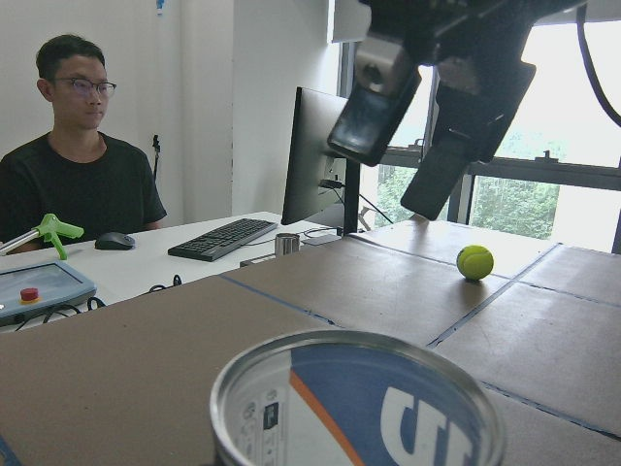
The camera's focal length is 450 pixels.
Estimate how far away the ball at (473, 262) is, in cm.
82.3
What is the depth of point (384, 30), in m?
0.185
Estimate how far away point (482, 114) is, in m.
0.272
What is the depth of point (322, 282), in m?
0.806
